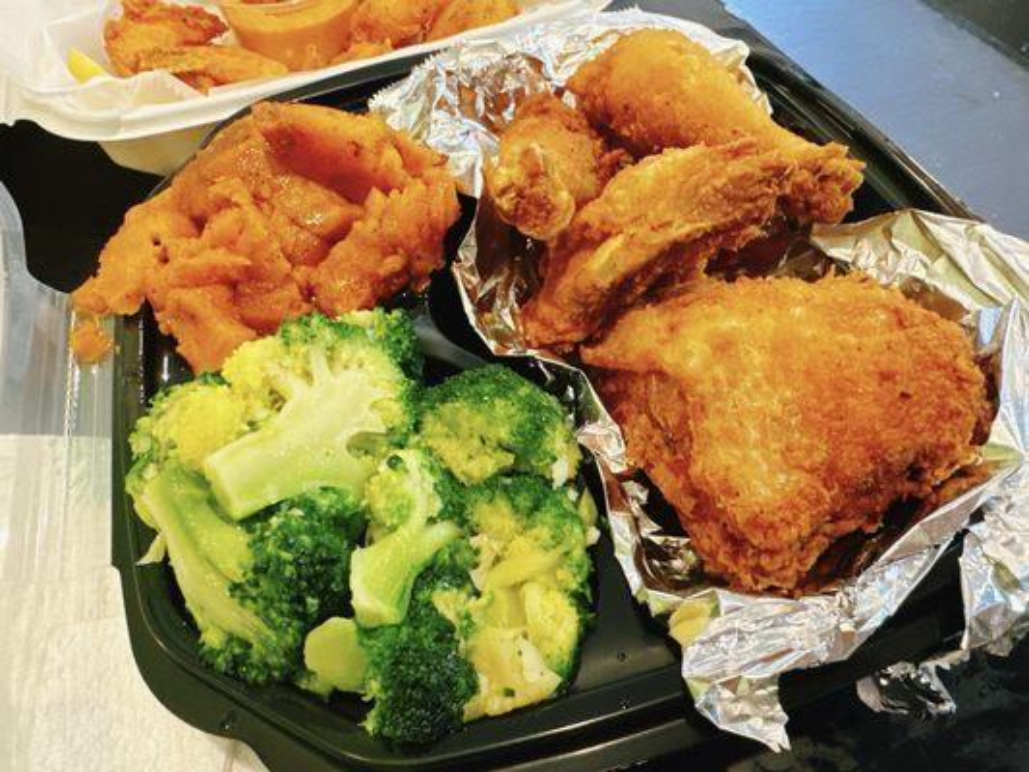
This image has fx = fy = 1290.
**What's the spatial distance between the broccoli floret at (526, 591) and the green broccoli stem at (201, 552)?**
Measured in 3D, the distance from the broccoli floret at (526, 591) to the green broccoli stem at (201, 552) is 93 millimetres.

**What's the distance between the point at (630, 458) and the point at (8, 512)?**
Taking depth into account, the point at (630, 458) and the point at (8, 512) are 204 millimetres apart.

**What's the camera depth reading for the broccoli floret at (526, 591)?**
The distance between the lens and the broccoli floret at (526, 591) is 370 millimetres.

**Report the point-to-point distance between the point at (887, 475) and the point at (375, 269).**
The distance separating the point at (887, 475) and the point at (375, 269) is roughly 176 millimetres.

